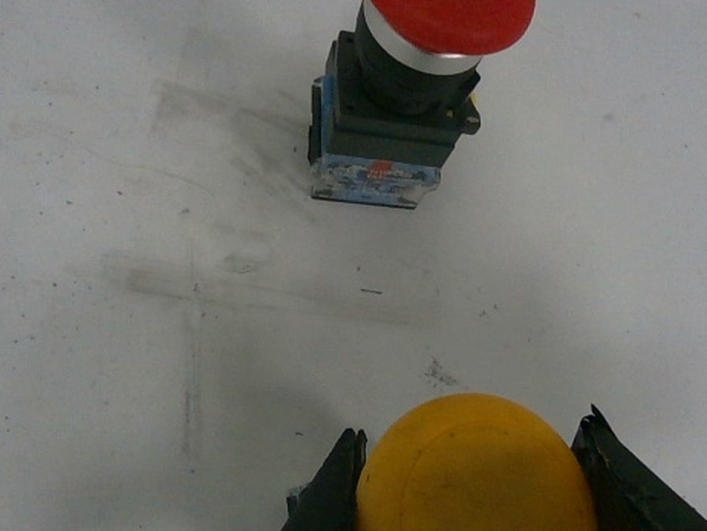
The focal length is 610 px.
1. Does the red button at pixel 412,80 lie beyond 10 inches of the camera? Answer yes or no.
No.
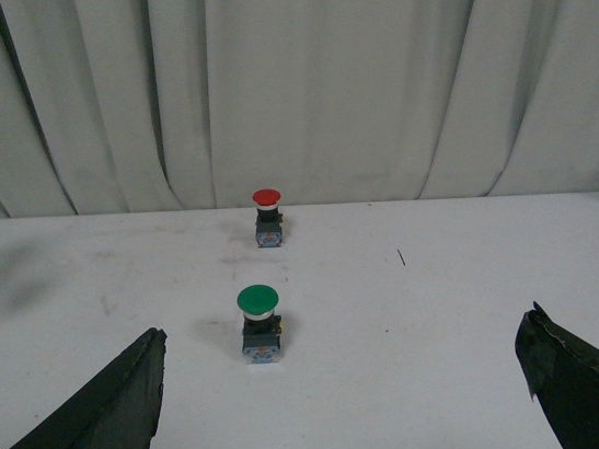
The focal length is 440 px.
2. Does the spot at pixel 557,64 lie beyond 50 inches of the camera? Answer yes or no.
No.
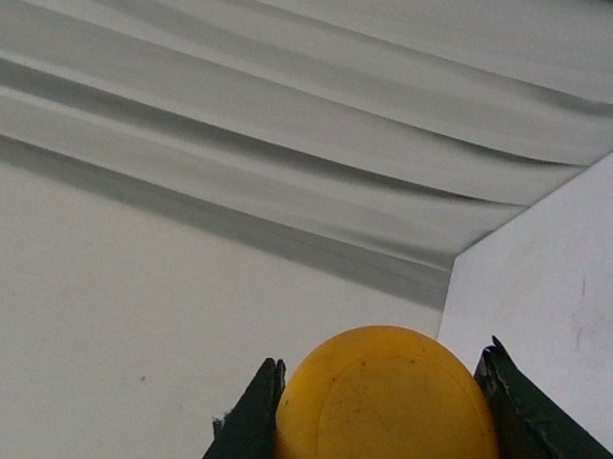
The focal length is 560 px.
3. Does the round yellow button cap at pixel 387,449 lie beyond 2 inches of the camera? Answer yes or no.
Yes.
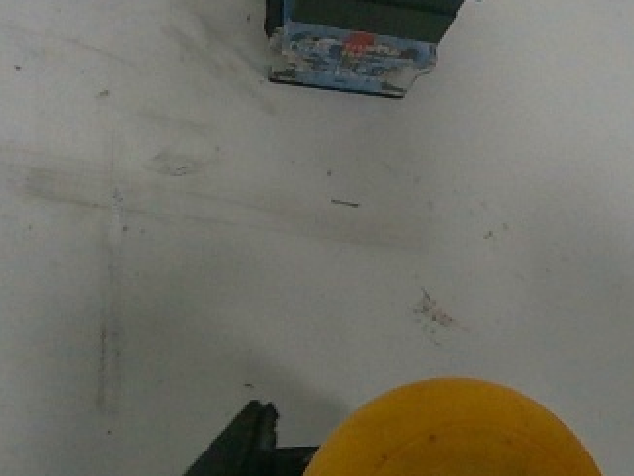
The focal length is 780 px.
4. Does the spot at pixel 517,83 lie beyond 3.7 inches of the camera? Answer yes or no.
Yes.
